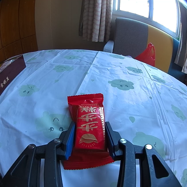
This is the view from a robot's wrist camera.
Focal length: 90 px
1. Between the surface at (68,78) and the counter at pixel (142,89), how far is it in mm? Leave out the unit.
191
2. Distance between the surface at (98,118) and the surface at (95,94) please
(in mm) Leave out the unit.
51
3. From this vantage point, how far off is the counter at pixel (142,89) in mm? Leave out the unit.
204
